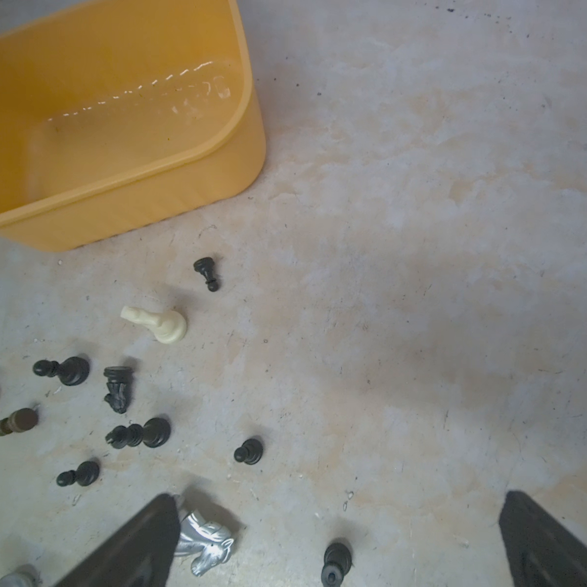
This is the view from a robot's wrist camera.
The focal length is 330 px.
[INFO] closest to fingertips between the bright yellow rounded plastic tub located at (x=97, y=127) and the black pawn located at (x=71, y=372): the black pawn
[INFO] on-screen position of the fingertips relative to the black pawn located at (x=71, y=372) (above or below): below
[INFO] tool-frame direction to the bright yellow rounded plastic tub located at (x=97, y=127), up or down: up
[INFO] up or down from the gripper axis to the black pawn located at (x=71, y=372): down
